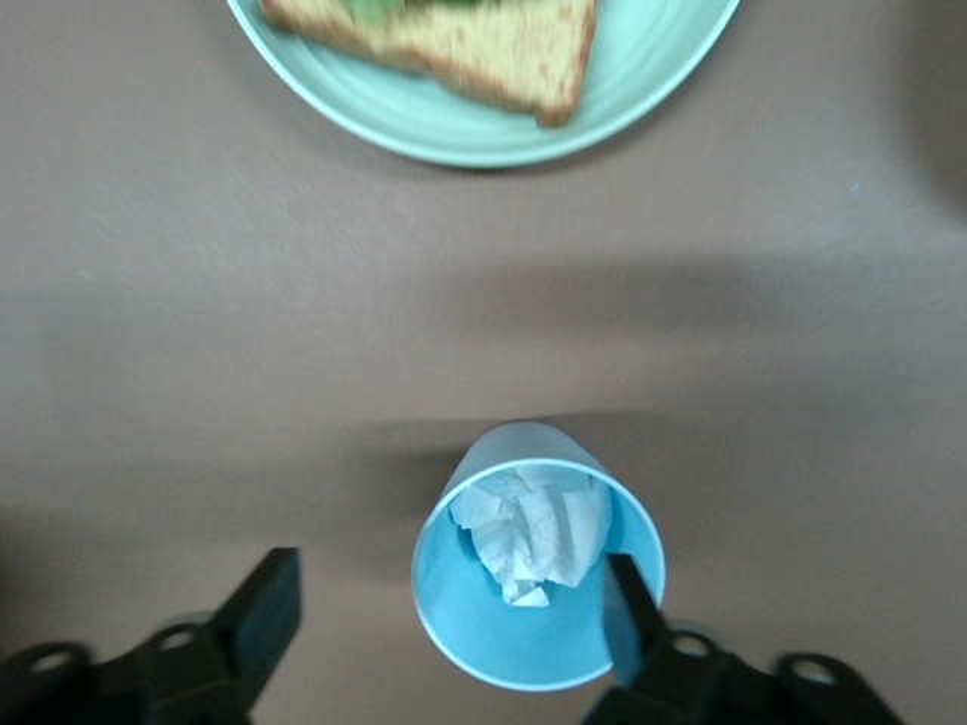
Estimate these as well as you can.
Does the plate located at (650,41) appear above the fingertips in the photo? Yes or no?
yes

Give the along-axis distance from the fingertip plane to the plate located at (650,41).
about 0.068 m

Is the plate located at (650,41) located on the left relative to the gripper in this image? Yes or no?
no

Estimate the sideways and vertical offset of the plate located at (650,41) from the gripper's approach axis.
0.071 m to the right, 0.179 m up

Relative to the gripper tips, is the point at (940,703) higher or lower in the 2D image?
lower

